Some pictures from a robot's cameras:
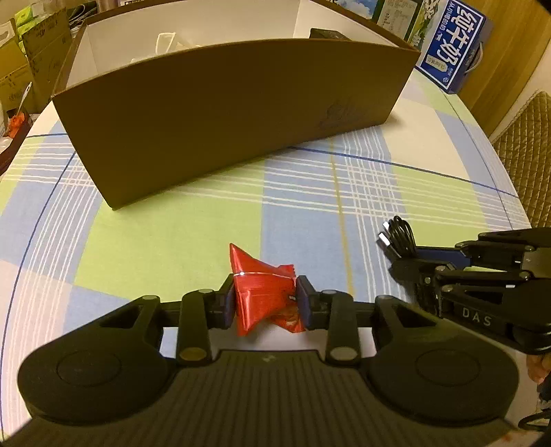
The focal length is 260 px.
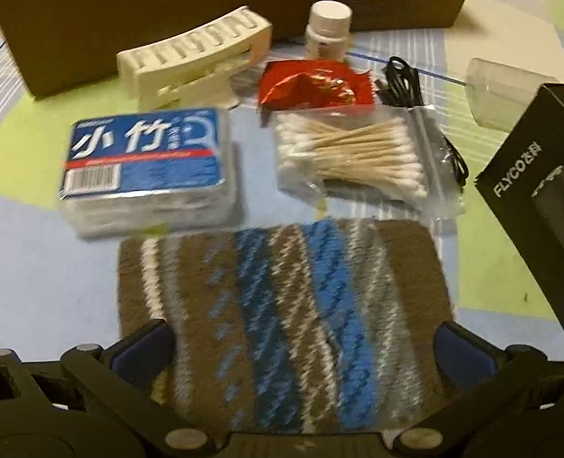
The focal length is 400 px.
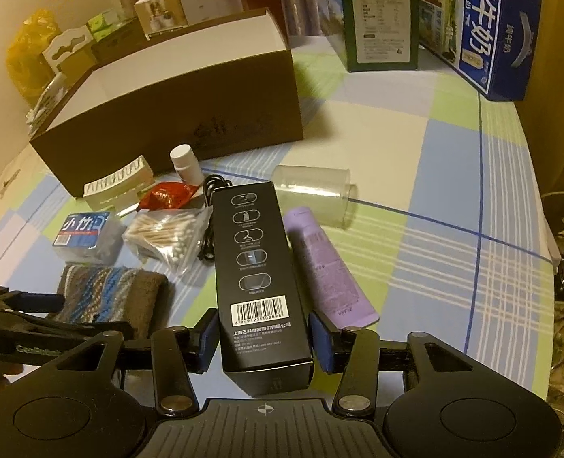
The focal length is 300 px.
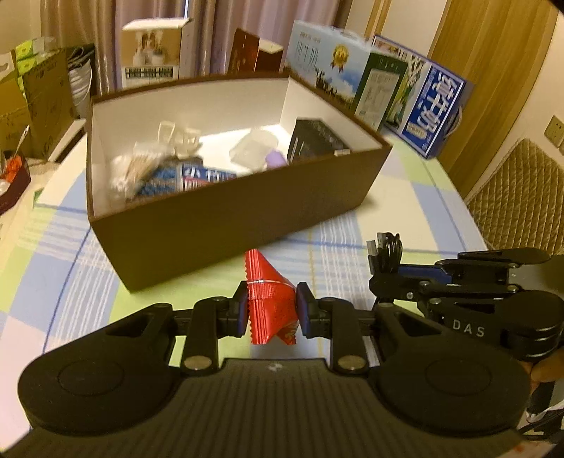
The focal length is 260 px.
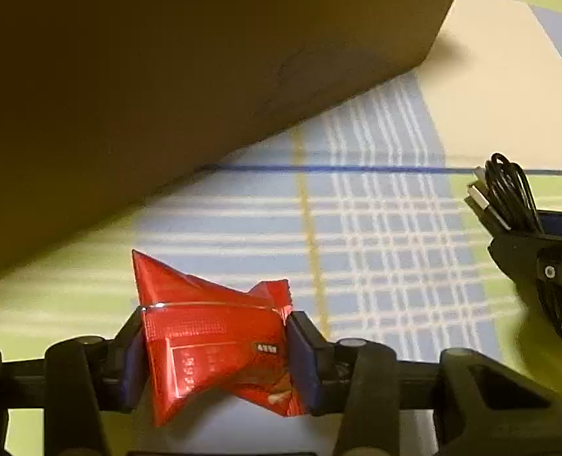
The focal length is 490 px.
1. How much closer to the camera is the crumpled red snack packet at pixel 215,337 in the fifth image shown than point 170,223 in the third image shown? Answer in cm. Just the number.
14.3
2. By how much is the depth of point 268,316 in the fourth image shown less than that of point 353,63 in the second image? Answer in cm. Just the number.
13.4
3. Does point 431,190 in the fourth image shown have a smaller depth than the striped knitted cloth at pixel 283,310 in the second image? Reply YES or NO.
NO
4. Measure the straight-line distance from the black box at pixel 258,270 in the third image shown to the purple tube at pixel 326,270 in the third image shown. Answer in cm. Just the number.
9.6
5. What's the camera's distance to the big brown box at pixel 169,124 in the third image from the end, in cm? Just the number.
31.1
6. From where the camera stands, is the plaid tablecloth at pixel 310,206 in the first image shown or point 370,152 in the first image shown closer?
plaid tablecloth at pixel 310,206 in the first image shown
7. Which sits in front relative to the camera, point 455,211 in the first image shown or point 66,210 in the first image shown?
point 66,210 in the first image shown
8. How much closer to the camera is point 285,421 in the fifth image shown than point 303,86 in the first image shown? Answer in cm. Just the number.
3.2
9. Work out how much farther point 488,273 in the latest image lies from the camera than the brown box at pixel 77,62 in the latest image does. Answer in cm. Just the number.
9.3
